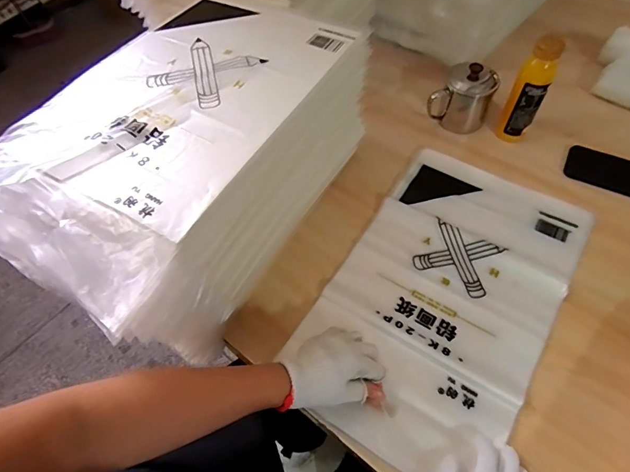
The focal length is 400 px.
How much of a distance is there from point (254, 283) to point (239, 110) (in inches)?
9.03

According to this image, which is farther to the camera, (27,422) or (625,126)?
(625,126)

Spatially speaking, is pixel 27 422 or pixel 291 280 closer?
pixel 27 422

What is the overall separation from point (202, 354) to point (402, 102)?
59.5 cm

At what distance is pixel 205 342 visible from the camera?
1.625ft

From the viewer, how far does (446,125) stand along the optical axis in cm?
74.7

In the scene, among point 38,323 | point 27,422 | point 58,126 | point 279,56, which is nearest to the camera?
point 27,422

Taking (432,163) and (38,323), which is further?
(38,323)

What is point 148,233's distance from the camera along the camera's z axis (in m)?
0.374

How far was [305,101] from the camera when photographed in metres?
0.467

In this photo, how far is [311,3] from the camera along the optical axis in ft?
2.257

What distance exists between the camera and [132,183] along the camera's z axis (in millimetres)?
399

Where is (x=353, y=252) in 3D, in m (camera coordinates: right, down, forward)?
(0.058, 0.025, 0.608)

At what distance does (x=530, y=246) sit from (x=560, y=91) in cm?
37.8

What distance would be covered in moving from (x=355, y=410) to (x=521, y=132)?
1.772 ft

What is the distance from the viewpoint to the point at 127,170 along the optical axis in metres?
0.409

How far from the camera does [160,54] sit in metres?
0.511

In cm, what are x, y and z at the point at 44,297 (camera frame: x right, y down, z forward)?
(-96.1, 21.9, 143.2)

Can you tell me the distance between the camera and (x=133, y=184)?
399 millimetres

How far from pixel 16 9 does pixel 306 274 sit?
2.380 metres

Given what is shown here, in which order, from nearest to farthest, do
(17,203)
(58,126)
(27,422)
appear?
(27,422) < (17,203) < (58,126)

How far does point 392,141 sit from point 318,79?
0.940 ft

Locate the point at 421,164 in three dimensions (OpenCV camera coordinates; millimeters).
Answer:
(182, -122, 689)
